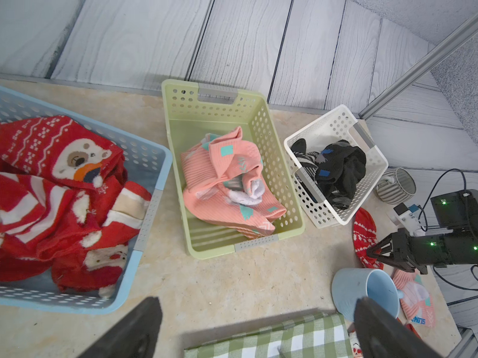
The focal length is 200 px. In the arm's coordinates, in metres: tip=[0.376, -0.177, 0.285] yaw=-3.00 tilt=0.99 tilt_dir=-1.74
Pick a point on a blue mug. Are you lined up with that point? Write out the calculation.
Blue mug: pixel (349, 284)
Where the gripper would land if it went straight down: (179, 296)
Gap right in the image ≈ 0.316 m
Gap up in the image ≈ 0.020 m
Image right, in the arm's axes = (cos(yaw), sin(yaw)) = (cos(-3.00), sin(-3.00)) = (-0.990, -0.141)
Image up, in the arm's axes = (-sin(yaw), cos(yaw)) = (0.141, -0.990)
Move = gap right × image right + gap up × image up = 0.316 × (-0.990, -0.141) + 0.020 × (0.141, -0.990) = (-0.310, -0.064) m
Goal = tip + move = (0.376, -0.177) + (-0.310, -0.064) = (0.066, -0.241) m
Length of the move = √((-0.310)² + (-0.064)²) = 0.317 m
Lined up (within 0.02 m)? 0.317 ≥ 0.02, so no
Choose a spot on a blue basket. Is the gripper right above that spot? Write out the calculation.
Blue basket: pixel (156, 161)
Where the gripper would land if it went straight down: (179, 296)
Gap right in the image ≈ -0.070 m
Gap up in the image ≈ 0.186 m
Image right, in the arm's axes = (cos(yaw), sin(yaw)) = (cos(-3.00), sin(-3.00)) = (-0.990, -0.141)
Image up, in the arm's axes = (-sin(yaw), cos(yaw)) = (0.141, -0.990)
Move = gap right × image right + gap up × image up = -0.070 × (-0.990, -0.141) + 0.186 × (0.141, -0.990) = (0.096, -0.174) m
Goal = tip + move = (0.376, -0.177) + (0.096, -0.174) = (0.472, -0.351) m
Length of the move = √(0.096² + (-0.174)²) = 0.199 m
Lined up (within 0.02 m)? 0.199 ≥ 0.02, so no
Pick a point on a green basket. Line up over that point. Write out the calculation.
Green basket: pixel (267, 124)
Where the gripper would land if it went straight down: (179, 296)
Gap right in the image ≈ 0.124 m
Gap up in the image ≈ 0.307 m
Image right, in the arm's axes = (cos(yaw), sin(yaw)) = (cos(-3.00), sin(-3.00)) = (-0.990, -0.141)
Image up, in the arm's axes = (-sin(yaw), cos(yaw)) = (0.141, -0.990)
Move = gap right × image right + gap up × image up = 0.124 × (-0.990, -0.141) + 0.307 × (0.141, -0.990) = (-0.079, -0.321) m
Goal = tip + move = (0.376, -0.177) + (-0.079, -0.321) = (0.297, -0.498) m
Length of the move = √((-0.079)² + (-0.321)²) = 0.331 m
Lined up already (within 0.02 m)? 0.331 ≥ 0.02, so no
